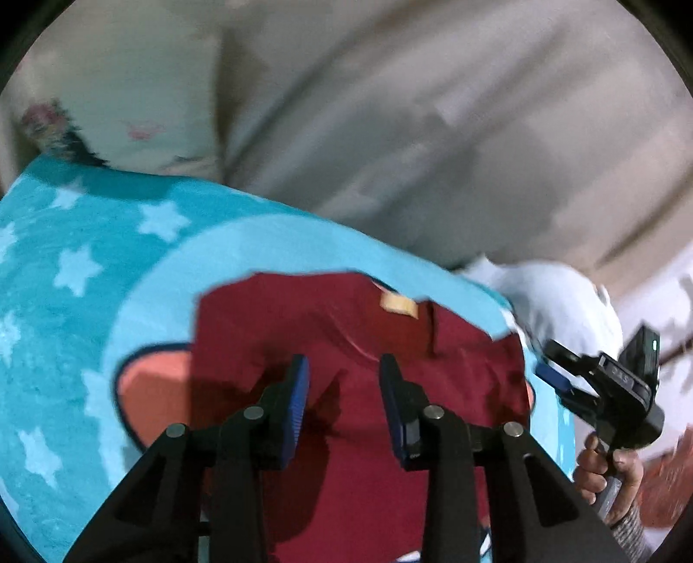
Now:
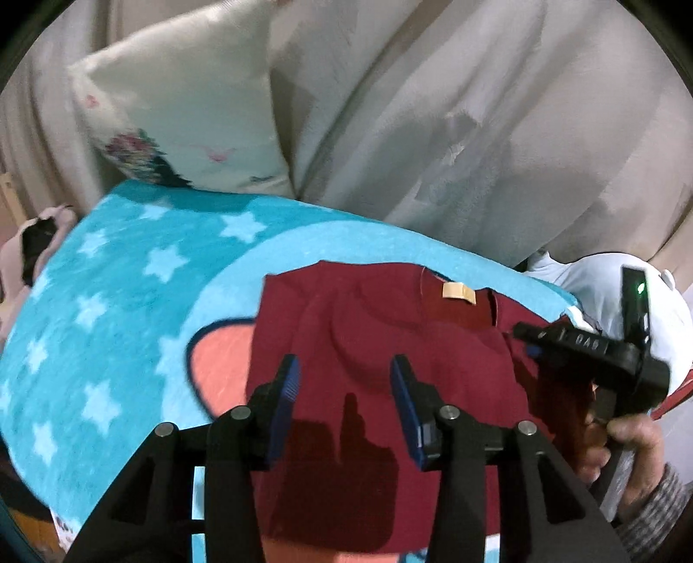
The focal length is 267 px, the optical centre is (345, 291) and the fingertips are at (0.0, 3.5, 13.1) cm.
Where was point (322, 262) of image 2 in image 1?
[255, 273]
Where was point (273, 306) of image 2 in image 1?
[204, 329]
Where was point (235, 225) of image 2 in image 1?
[155, 219]
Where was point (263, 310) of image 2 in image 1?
[193, 333]
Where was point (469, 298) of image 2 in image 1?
[411, 311]
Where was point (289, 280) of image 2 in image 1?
[219, 295]
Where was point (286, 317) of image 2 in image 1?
[220, 342]
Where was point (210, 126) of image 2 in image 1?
[136, 96]
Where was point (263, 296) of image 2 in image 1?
[192, 316]
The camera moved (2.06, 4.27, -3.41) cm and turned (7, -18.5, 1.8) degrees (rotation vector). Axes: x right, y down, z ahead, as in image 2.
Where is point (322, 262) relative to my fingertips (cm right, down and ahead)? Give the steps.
Same point in image 1: (255, 273)
Lens distortion: small
Corrected for the turn = (255, 273) rotated by (-7, 18.5, -1.8) degrees = (345, 307)
Disparity in y = 307 - 262 = 45 px
Pixels from centre = 307 - 291 = 16 px
Depth = (focal length × move down - pixels from centre × move ahead) / disparity = (267 × 4.27 - 16 × (-3.41)) / 45 = (1140.09 - (-54.56)) / 45 = 1194.65 / 45 = 26.5 cm
Right of the camera = (x - centre x) × depth / focal length = (322 - 345) × 26.5 / 267 = -2.3 cm
Down from the camera = (y - centre y) × depth / focal length = (262 - 291) × 26.5 / 267 = -2.9 cm
From the fingertips = (right, down, depth) - fingertips = (-2.3, -2.9, 26.5) - (0.0, 3.5, 13.1) = (-2.3, -6.4, 13.4) cm
Between the fingers? no
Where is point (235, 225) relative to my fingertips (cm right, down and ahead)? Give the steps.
Same point in image 1: (155, 219)
Lens distortion: too large to triangulate
Depth by eye ≈ 30.5 cm
Right of the camera ≈ -13.7 cm
Down from the camera ≈ -8.2 cm
From the fingertips = (right, down, depth) - fingertips = (-13.7, -8.2, 30.5) - (0.0, 3.5, 13.1) = (-13.7, -11.7, 17.4) cm
Between the fingers? no
